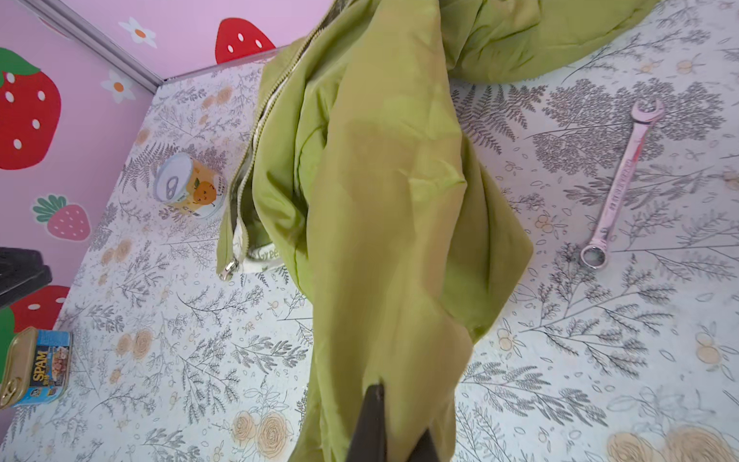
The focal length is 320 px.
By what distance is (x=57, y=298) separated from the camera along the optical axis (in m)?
0.657

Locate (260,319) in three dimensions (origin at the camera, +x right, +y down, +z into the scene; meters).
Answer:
(-0.131, 0.100, 0.409)

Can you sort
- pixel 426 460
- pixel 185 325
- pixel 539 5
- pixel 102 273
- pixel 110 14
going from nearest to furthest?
1. pixel 426 460
2. pixel 539 5
3. pixel 185 325
4. pixel 102 273
5. pixel 110 14

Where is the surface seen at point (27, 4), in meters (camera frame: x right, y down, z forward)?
(-0.598, -0.375, 0.605)

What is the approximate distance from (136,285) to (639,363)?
2.119 ft

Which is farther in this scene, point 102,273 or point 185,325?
point 102,273

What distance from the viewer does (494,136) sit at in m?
0.347

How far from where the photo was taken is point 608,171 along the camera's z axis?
0.285 metres

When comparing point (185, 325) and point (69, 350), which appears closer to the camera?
point (185, 325)

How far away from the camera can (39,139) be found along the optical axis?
63.1cm

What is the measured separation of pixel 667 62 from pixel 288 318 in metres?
0.470

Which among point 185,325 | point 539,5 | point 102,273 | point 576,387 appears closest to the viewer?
point 576,387

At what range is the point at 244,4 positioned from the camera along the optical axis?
55.7cm

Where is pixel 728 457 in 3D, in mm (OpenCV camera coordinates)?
(238, 140, 200)

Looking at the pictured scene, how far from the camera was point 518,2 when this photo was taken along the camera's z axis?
0.315m

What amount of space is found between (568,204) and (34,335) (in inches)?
29.20

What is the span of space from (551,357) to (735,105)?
26.1 cm

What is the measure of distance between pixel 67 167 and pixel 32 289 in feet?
1.612

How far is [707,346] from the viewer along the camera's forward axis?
0.722ft

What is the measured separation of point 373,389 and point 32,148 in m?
0.821

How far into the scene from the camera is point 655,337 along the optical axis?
0.770ft

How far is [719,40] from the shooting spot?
0.276 metres
